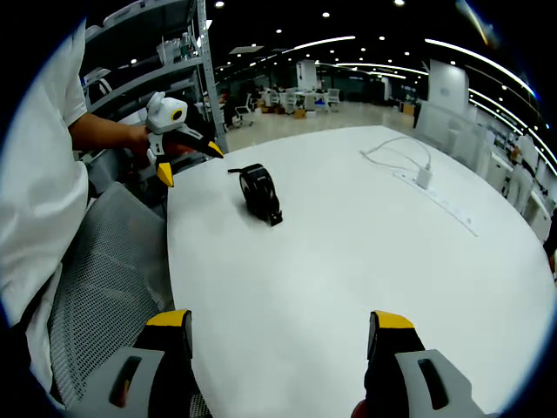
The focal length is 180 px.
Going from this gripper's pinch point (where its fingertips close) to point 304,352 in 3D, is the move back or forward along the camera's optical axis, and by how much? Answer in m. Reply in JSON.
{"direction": "forward", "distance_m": 0.042}

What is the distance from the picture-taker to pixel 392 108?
404.9 cm

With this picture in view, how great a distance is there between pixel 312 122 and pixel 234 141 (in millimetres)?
1625

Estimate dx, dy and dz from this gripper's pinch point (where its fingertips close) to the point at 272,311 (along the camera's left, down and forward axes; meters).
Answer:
(0.014, 0.050, 0.084)

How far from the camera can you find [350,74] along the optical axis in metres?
3.81

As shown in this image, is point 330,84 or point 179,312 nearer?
point 179,312

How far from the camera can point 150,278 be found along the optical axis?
245mm

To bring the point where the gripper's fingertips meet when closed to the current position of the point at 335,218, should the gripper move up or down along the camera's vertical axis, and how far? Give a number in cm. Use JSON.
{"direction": "up", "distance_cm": 6.7}

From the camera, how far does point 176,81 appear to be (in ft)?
2.92

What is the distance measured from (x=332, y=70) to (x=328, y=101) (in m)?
1.42

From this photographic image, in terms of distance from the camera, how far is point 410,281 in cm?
21.3

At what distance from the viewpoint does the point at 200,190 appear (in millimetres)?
437

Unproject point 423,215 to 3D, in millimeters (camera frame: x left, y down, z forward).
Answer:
(-309, -12, 312)

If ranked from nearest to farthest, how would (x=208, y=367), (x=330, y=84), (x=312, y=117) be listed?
(x=208, y=367), (x=312, y=117), (x=330, y=84)

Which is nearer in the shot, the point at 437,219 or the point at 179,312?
the point at 179,312

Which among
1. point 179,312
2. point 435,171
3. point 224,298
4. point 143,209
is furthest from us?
point 435,171

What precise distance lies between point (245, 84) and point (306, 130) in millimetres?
2845

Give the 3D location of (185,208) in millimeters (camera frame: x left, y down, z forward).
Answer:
(217, -29, 383)

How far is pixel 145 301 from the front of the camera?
0.680 ft

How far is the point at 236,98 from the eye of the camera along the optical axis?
3.25 meters

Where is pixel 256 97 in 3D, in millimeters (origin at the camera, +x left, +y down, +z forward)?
(615, -3127, 3863)

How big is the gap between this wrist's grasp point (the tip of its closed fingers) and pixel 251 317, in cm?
10.5

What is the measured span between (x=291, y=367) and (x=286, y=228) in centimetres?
21.7

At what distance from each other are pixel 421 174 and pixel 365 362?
455mm

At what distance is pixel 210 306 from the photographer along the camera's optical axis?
0.22m

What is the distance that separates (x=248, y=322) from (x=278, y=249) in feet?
0.40
